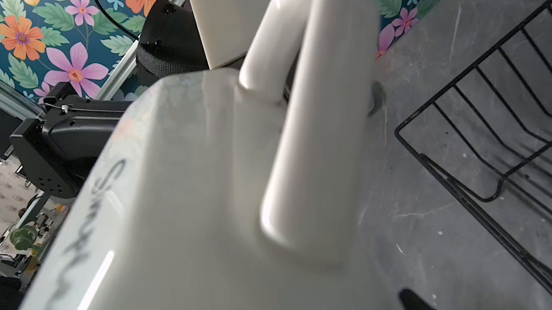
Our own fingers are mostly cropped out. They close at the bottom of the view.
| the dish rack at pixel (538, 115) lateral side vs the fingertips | right |
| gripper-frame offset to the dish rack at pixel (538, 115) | right by 35.2 cm; down by 5.0 cm; forward by 25.8 cm |
